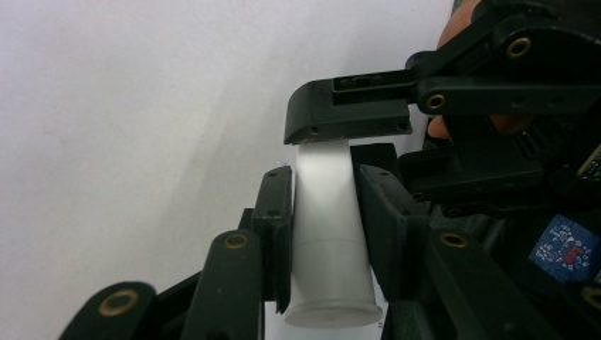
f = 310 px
> Could you check which is nearer to the camera, point (454,98) or point (136,72)? Tell me briefly.
Depth-wise, of point (454,98) and point (136,72), the nearer is point (454,98).
> Is point (513,101) farther from the camera than point (406,278), or is it the other way around? Answer in a sentence.
Between point (406,278) and point (513,101), the one that lies farther from the camera is point (513,101).
> Which is farther from the spot the photo was taken from, point (247,187) or the white marker at (329,234)? Answer in a sentence.
Between point (247,187) and the white marker at (329,234), the greater distance from the camera belongs to point (247,187).
> Say the depth of point (193,213). Tell me briefly.
The depth of point (193,213) is 0.156 meters.
